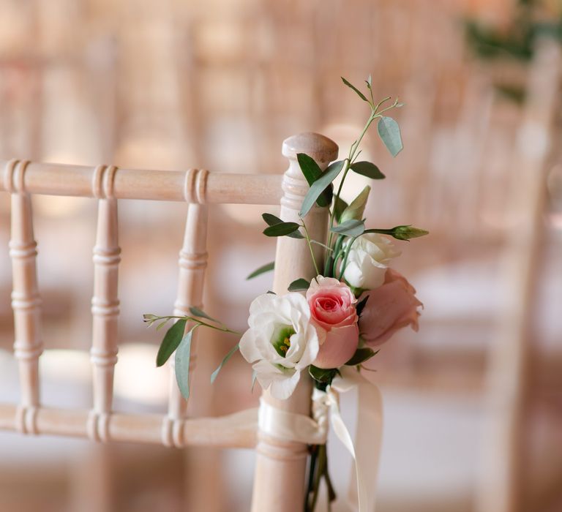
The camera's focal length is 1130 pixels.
Operator: how far away is the pink rose located at (333,321) from the camera in this shot
[A] 0.775m
[B] 0.282m
[C] 0.468m
Robot: [A] 0.775m
Operator: Find the real distance, not the image one, between the pink rose located at (333,321) and the green leaf located at (184,363).
[A] 0.055m
[B] 0.238m
[C] 0.115m
[D] 0.027m
Robot: [C] 0.115m
Operator: Estimate the camera's range to the chair backrest spindle located at (105,303).
[A] 0.901m
[B] 0.525m
[C] 1.548m
Robot: [A] 0.901m
Operator: Depth to the green stem located at (354,153), please.
[A] 1.796m
[B] 0.822m
Robot: [B] 0.822m
Operator: Pixel (186,180): more than 0.6m from the lens or not?
[A] Yes
[B] No
Robot: [A] Yes
Operator: Work out how far the white lisianthus flower located at (279,341) is from the camera's viewpoint.
[A] 0.164m
[B] 0.781m
[C] 1.701m
[D] 0.358m
Robot: [B] 0.781m
